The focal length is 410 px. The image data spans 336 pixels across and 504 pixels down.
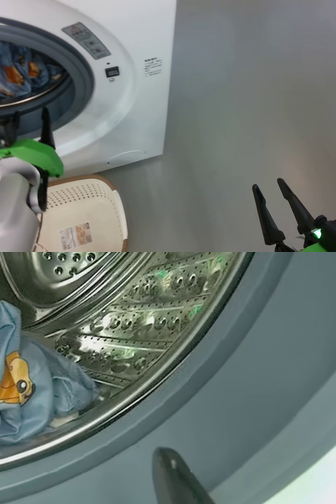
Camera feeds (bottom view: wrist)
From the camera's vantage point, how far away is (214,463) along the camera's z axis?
16.0 centimetres

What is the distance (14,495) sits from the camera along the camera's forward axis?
0.192 metres

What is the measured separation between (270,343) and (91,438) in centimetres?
10.4

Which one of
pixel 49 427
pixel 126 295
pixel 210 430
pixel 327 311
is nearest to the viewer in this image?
pixel 327 311

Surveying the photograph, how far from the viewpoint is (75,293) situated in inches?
16.85

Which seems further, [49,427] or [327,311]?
[49,427]

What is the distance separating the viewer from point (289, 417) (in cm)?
13.6

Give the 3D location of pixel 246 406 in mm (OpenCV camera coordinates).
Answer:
(27, 10, 154)

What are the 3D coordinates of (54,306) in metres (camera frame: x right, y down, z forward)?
(-0.122, -0.077, 0.425)

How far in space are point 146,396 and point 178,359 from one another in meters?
0.024

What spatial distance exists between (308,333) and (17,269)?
1.109ft

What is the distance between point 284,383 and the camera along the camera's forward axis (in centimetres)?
14.1

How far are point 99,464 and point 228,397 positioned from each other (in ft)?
0.241

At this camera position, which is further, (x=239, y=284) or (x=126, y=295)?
(x=126, y=295)

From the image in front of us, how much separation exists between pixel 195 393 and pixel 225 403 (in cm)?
1.9

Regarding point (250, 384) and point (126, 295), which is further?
point (126, 295)

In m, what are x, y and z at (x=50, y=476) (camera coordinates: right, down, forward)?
(-0.060, 0.051, 0.200)

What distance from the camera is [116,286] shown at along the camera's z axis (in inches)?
16.34

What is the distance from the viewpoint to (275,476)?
0.468 ft

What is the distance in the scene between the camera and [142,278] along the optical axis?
39.7 centimetres

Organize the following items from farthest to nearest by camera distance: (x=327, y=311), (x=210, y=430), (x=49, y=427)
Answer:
(x=49, y=427) > (x=210, y=430) > (x=327, y=311)

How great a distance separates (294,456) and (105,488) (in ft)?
0.280

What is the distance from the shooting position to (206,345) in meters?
0.181
